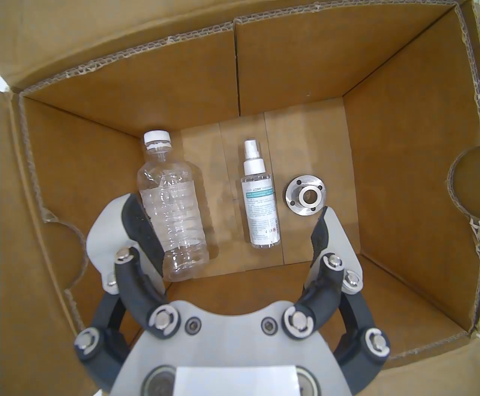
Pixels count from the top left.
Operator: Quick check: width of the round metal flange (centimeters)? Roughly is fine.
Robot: 6
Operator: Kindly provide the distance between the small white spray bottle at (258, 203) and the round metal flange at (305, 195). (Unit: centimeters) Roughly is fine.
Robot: 7
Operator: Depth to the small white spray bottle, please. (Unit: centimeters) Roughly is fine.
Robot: 22
